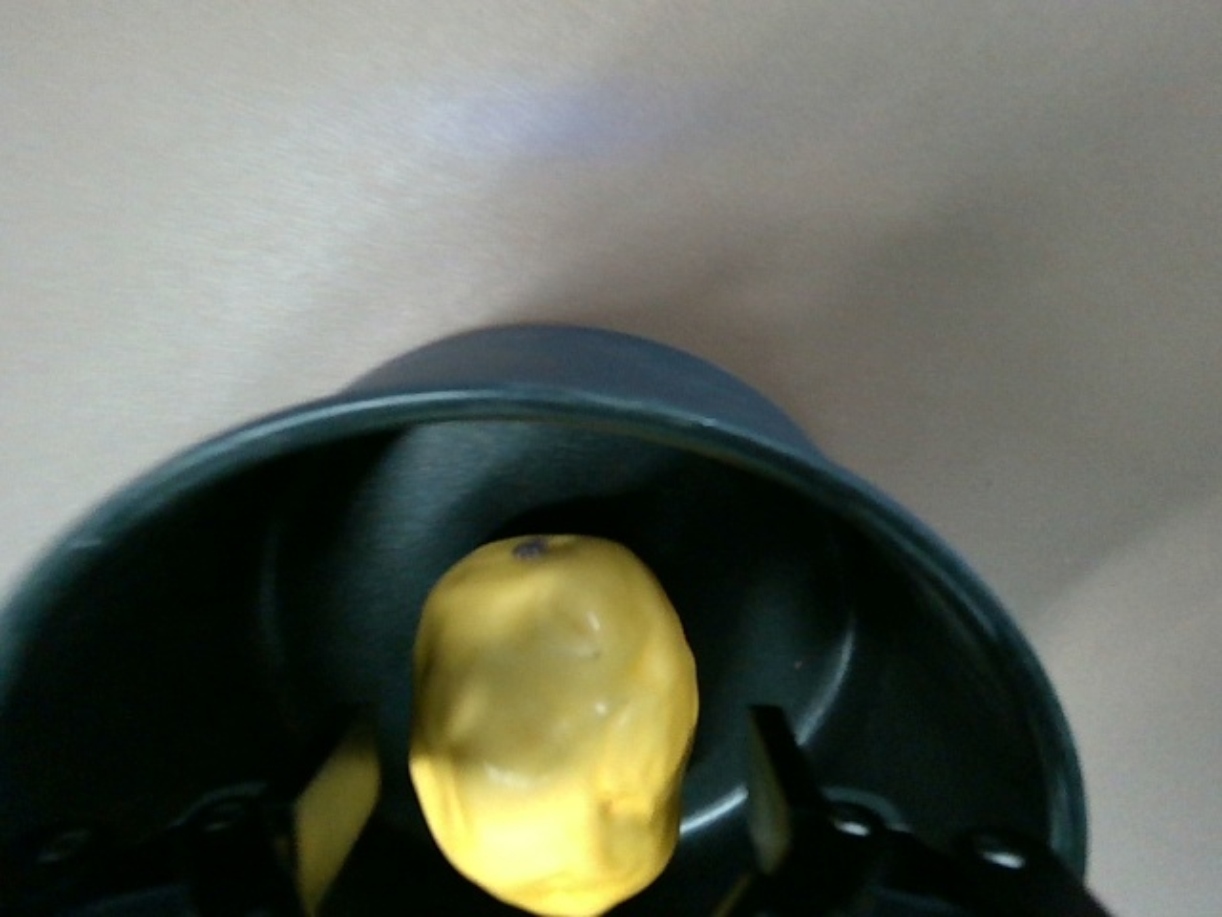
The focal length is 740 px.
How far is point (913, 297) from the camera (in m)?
0.16
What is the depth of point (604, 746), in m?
0.14
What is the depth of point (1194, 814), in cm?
20.8
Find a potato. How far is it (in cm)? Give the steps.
Location: (554, 746)
Edge pixels: (412, 719), (694, 732)
Apparent span = √((694 - 412)² + (732 - 719)²) = 282 px
True span ≈ 5.8 cm
Depth = focal length × true span / apparent span = 740 × 5.8 / 282 = 15.2 cm
